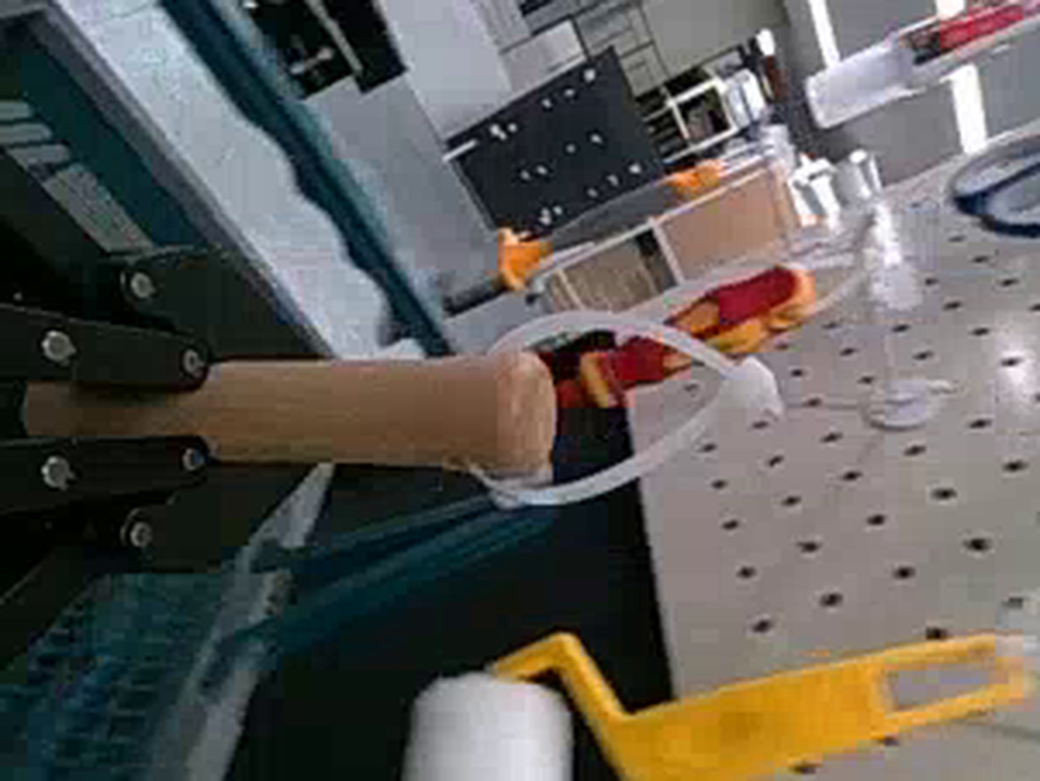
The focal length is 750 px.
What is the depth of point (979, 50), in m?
0.409
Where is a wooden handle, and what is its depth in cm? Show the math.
Location: (447, 412)
Opposite edges: (25, 412), (554, 412)
Apparent size = 554 − 25 = 529 px
True size ≈ 8.1 cm
Depth = focal length × true size ÷ apparent size = 750 × 8.1 ÷ 529 = 11.5 cm
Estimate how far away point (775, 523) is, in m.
0.331
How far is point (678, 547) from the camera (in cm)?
34.5
